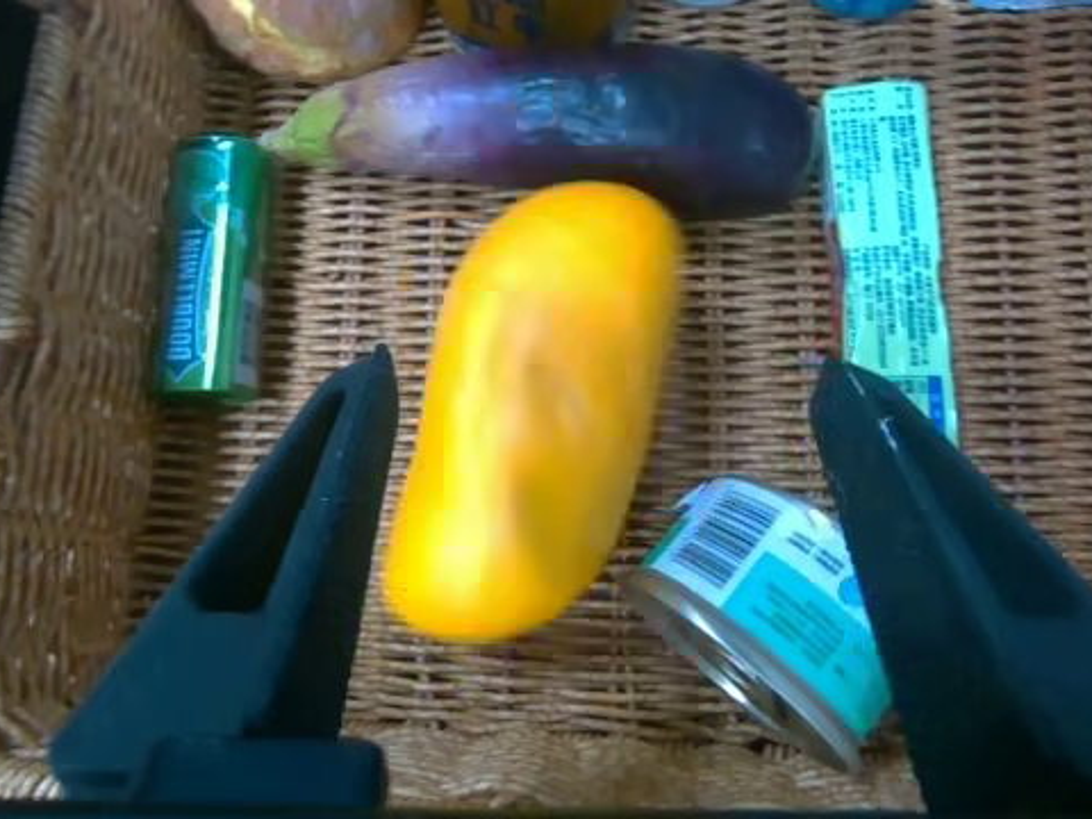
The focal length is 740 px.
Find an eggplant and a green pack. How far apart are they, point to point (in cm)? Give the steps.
Eggplant: pixel (553, 114), depth ~ 20.7 cm
Green pack: pixel (208, 260), depth ~ 22.4 cm
Offset in the image plane ~ 11.2 cm
Depth offset = 22.4 - 20.7 = 1.7 cm
Straight-line distance = sqrt(offset in the image plane**2 + depth offset**2) = sqrt(11.2**2 + 1.7**2) = 11.3 cm
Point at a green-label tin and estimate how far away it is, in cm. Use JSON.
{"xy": [781, 604], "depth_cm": 15.2}
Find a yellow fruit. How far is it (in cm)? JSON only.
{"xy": [533, 410], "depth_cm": 16.8}
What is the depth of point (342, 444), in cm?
10.5
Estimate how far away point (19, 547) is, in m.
0.181
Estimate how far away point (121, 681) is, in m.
0.072
